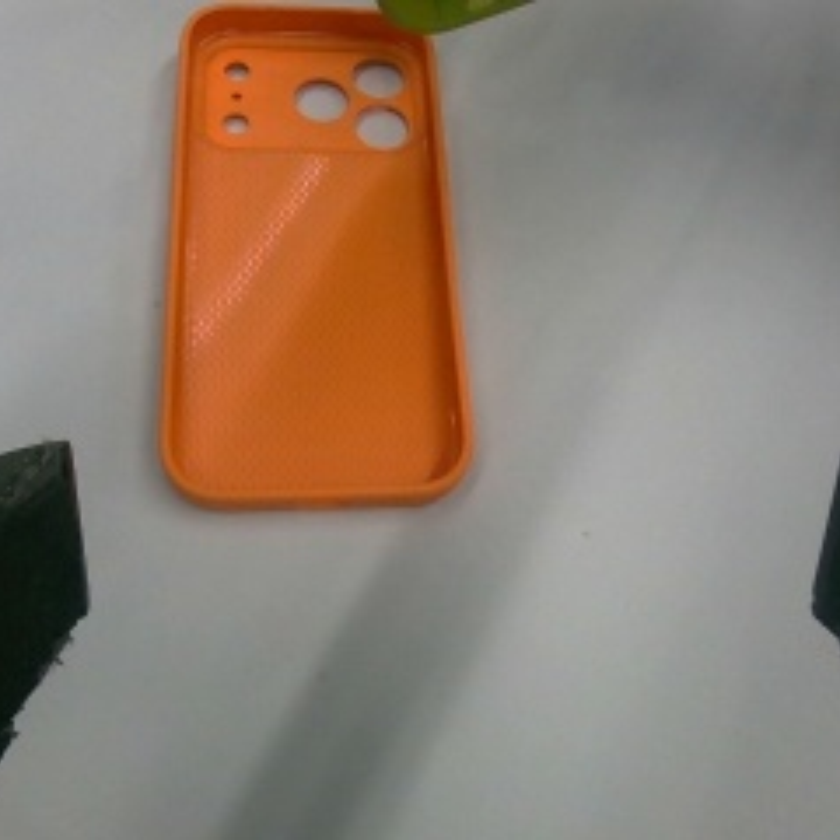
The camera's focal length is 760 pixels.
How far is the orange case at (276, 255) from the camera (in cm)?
20.3
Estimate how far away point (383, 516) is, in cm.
18.7
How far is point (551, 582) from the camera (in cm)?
18.6
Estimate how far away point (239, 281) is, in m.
0.204
